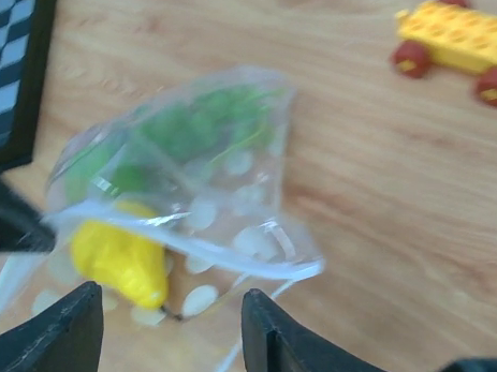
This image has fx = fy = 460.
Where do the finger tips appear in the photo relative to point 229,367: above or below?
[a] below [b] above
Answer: [b] above
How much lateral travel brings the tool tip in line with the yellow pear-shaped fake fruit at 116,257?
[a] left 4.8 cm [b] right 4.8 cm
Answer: [a] left 4.8 cm
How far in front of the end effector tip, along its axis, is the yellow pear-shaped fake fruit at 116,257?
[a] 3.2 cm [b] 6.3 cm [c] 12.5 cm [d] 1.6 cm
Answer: [c] 12.5 cm
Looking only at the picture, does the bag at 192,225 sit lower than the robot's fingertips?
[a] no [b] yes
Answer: [a] no
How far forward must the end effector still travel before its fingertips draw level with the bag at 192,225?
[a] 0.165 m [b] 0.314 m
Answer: [a] 0.165 m
